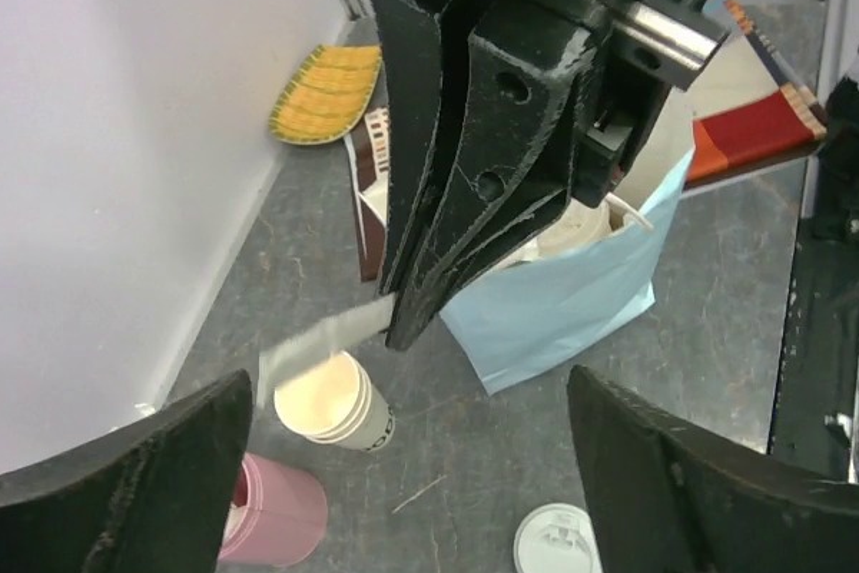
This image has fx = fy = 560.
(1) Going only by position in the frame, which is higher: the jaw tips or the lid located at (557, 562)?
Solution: the jaw tips
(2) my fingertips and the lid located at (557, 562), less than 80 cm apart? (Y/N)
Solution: Y
